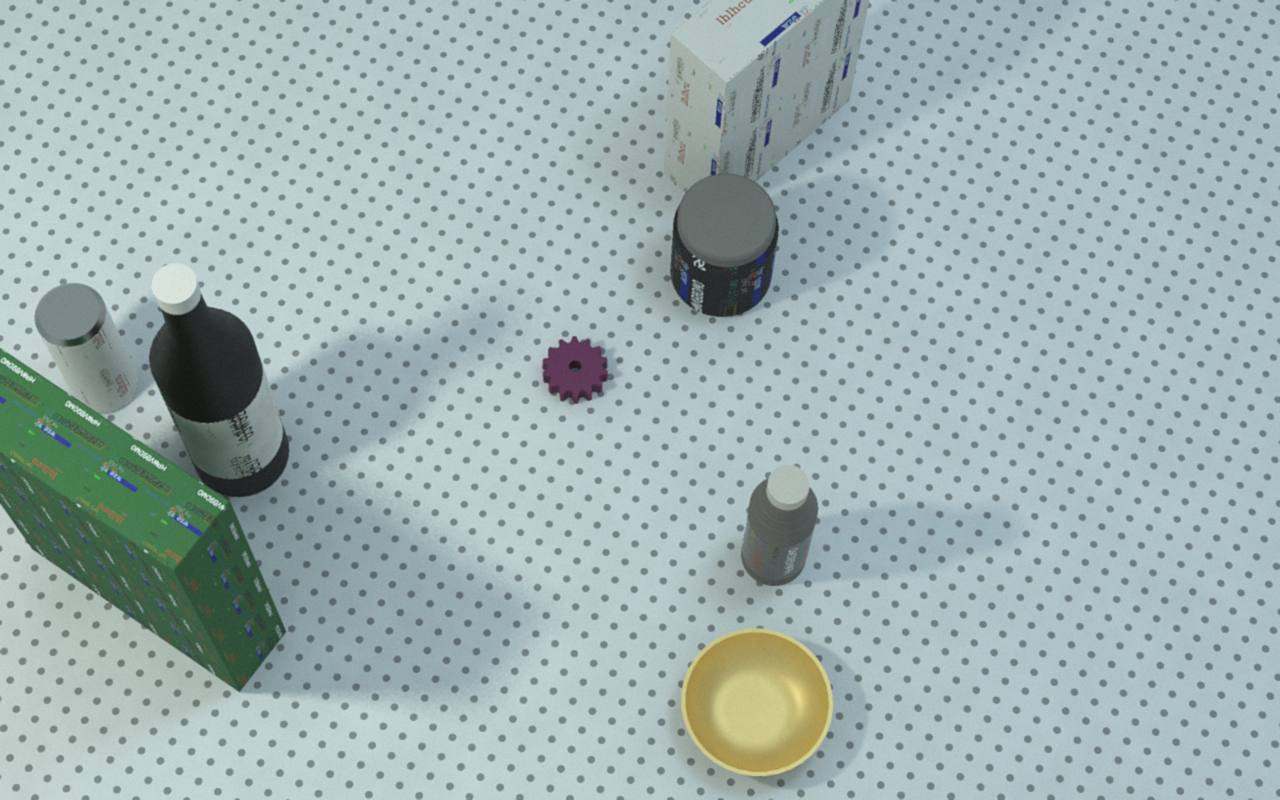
<question>Please tell me the depth of the spot at pixel (155, 627) as seen from the camera. In feet, please.</question>
<answer>5.5</answer>
<question>Please tell me the depth of the bottle at pixel (215, 389) as seen from the camera. In feet, please.</question>
<answer>5.1</answer>
<question>Please tell me the depth of the spot at pixel (205, 416) as seen from the camera. In feet, please.</question>
<answer>5.2</answer>
<question>Please tell me the depth of the can at pixel (86, 346) as seen from the camera. In feet, please.</question>
<answer>5.4</answer>
<question>Please tell me the depth of the bowl at pixel (757, 702) as seen from the camera. In feet, please.</question>
<answer>5.5</answer>
